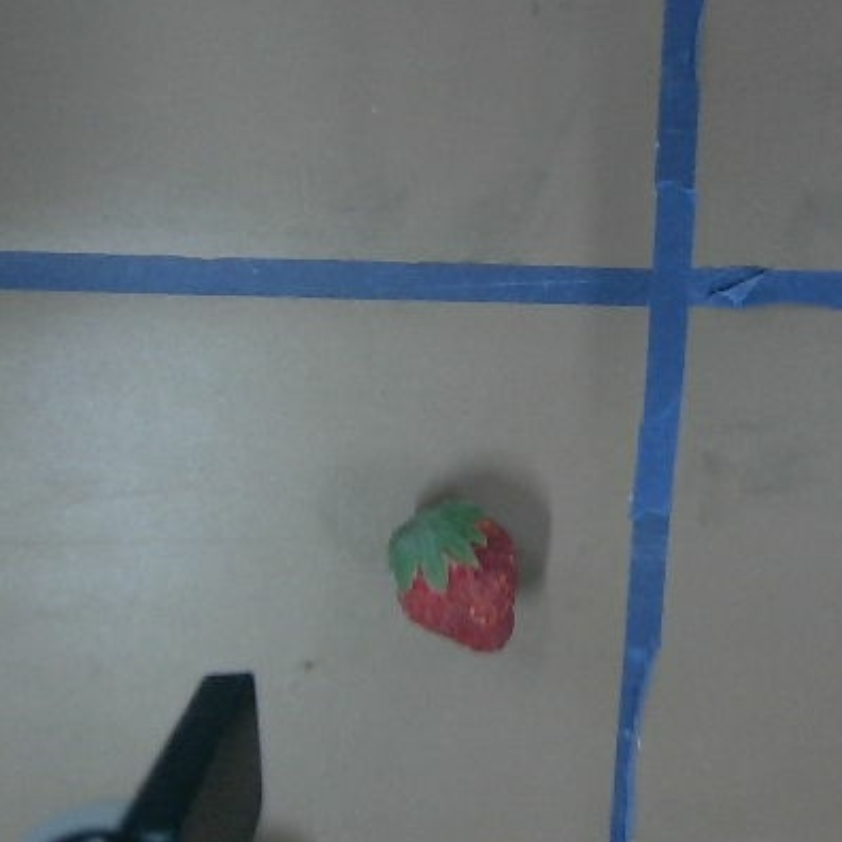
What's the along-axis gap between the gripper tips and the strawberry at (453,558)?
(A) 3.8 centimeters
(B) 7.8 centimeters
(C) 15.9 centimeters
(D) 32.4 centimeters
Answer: B
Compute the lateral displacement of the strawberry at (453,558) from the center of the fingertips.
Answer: left by 1.9 centimeters
